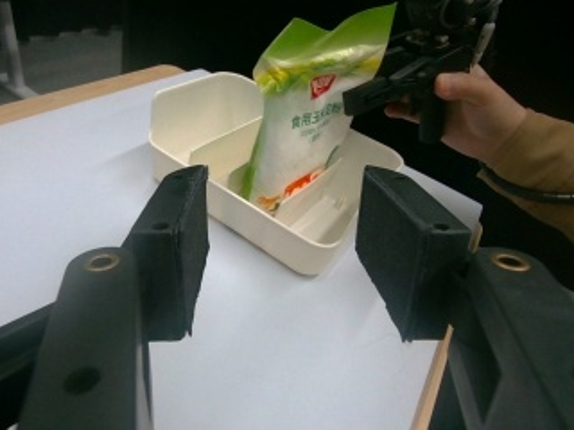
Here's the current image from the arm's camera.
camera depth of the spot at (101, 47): 228 cm
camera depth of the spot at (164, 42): 133 cm
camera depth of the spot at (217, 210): 38 cm
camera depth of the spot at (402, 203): 9 cm
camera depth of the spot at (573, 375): 5 cm
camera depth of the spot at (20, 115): 47 cm
